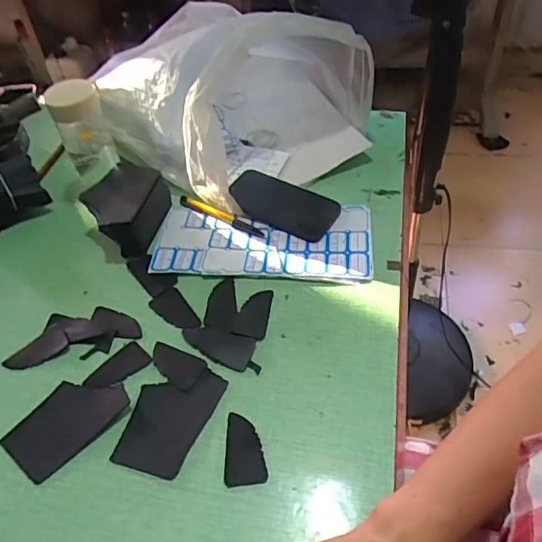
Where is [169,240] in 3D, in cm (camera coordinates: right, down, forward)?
(-12.5, -3.8, 62.8)

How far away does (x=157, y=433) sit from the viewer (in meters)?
0.471

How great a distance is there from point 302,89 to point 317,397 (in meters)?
0.486

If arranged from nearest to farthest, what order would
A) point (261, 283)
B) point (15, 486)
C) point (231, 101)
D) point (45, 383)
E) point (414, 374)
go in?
point (15, 486)
point (45, 383)
point (261, 283)
point (231, 101)
point (414, 374)

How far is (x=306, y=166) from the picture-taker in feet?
2.336

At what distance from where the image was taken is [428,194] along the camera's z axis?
36.82 inches

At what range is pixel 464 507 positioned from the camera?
339 millimetres

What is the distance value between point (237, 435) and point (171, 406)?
0.072 meters

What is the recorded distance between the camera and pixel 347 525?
1.318 ft

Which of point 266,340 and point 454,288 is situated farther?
point 454,288

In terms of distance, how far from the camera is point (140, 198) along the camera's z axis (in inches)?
23.75

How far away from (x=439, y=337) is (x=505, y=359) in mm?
176

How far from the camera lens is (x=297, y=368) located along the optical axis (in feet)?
1.651

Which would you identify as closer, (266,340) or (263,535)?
(263,535)

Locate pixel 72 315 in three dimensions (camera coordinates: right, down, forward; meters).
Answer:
(-0.221, 0.049, 0.568)

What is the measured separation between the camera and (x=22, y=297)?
592 mm

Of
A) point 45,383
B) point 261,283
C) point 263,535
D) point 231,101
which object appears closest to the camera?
point 263,535

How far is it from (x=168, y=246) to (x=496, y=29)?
1.837m

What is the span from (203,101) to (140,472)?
42.2cm

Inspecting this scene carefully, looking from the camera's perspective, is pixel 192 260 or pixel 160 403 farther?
pixel 192 260

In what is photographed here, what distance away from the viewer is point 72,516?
16.75 inches

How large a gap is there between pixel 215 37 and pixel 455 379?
0.992m

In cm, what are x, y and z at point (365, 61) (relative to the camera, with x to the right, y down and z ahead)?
(12.4, -27.5, 66.1)
